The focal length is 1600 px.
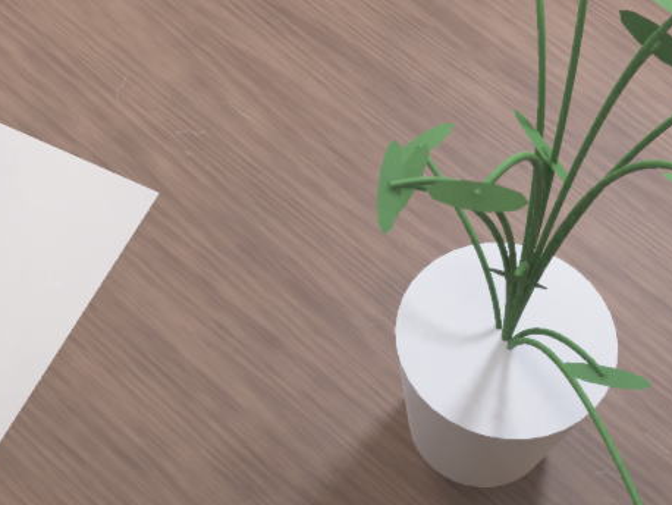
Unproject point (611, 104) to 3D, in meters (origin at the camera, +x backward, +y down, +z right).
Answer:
(-0.769, -0.070, 0.131)

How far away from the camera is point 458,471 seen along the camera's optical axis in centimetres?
100.8

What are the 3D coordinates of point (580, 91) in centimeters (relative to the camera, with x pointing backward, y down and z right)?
(-119.8, -11.9, 18.1)

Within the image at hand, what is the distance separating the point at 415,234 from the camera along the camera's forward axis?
1.125m

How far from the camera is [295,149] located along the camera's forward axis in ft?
3.794

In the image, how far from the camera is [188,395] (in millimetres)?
1050

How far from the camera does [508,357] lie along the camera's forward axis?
94.6 cm

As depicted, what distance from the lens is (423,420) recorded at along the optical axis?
96.6 centimetres

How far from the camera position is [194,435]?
103.6 cm

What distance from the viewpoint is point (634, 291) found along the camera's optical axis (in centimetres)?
111.2

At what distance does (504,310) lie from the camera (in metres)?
0.962

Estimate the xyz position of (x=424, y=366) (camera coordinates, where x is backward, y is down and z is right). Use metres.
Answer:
(-0.939, 0.067, 0.052)
